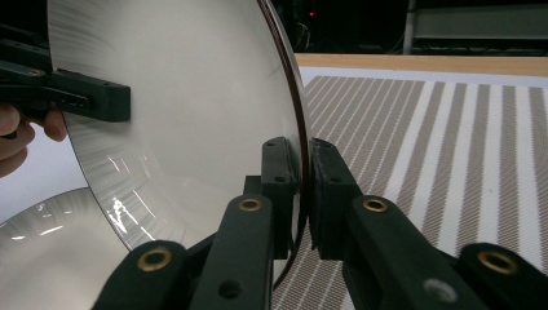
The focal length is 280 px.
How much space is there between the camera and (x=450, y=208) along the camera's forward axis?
8.36 inches

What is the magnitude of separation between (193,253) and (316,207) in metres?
0.04

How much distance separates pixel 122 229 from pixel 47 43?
13.5 cm

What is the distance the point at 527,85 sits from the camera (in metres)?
0.30

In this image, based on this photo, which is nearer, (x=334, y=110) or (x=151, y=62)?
(x=151, y=62)

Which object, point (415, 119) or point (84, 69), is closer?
point (84, 69)

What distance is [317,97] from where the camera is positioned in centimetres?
38.0

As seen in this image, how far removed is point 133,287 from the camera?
4.8cm

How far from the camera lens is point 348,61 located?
46.0 cm

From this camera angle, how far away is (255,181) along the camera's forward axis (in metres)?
0.09

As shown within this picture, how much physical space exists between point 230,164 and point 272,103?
49 mm

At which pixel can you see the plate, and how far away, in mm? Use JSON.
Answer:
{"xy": [194, 116], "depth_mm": 160}

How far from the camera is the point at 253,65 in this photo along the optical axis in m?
0.11

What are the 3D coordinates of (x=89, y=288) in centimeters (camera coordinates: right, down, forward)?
(-14.7, 10.8, 22.3)

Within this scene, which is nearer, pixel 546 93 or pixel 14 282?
pixel 14 282

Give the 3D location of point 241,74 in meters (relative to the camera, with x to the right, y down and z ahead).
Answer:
(-0.014, -0.034, 0.120)

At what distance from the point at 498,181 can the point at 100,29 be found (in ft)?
0.99

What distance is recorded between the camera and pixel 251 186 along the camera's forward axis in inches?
3.42
